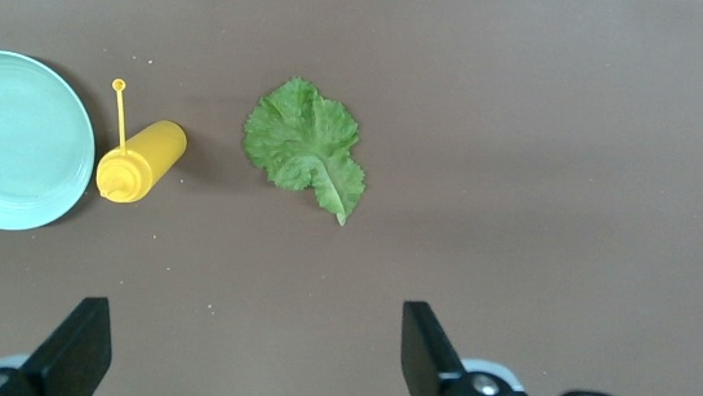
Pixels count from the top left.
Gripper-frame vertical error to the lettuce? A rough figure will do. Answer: Up 1 cm
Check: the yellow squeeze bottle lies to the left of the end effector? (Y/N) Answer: Y
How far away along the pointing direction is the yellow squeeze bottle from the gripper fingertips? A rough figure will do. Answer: 25 cm
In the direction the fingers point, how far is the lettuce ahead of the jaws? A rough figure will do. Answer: 39 cm
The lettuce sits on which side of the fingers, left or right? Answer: Right
